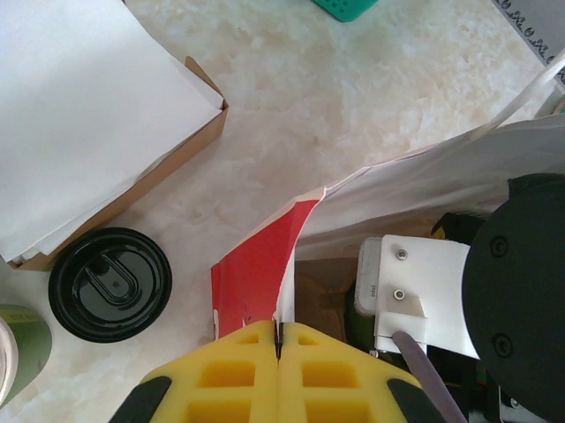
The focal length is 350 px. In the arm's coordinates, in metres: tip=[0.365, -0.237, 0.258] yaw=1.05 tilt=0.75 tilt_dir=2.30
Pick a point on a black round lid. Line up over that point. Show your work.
Black round lid: at (110, 284)
Spot straight below the gripper: (205, 313)
Gap right in the picture ≈ -0.080 m
Gap up in the picture ≈ 0.023 m
Picture right, in the arm's axes = (cos(yaw), sin(yaw)) = (cos(1.05), sin(1.05)) = (0.498, 0.867)
Picture up, in the arm's axes = (-sin(yaw), cos(yaw)) = (-0.867, 0.498)
Move = gap right · picture right + gap up · picture up = -0.080 · (0.498, 0.867) + 0.023 · (-0.867, 0.498) = (-0.060, -0.058) m
New position = tip + move = (0.365, -0.237) + (-0.060, -0.058) = (0.305, -0.295) m
Length of the move = √((-0.060)² + (-0.058)²) = 0.083 m
Lined up already (within 0.02 m)? 0.083 ≥ 0.02, so no
